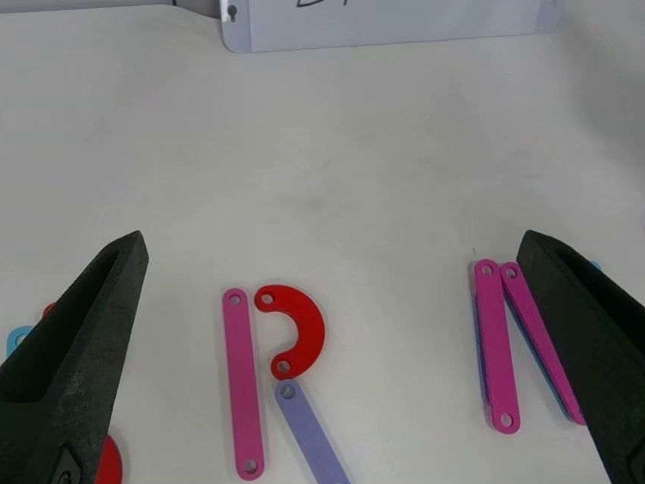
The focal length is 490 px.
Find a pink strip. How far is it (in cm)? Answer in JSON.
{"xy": [241, 365], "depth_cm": 33.2}
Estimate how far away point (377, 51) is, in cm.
47.5
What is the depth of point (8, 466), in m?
0.065
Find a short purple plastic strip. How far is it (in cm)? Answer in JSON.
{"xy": [295, 406], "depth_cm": 32.6}
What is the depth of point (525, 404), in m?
0.352
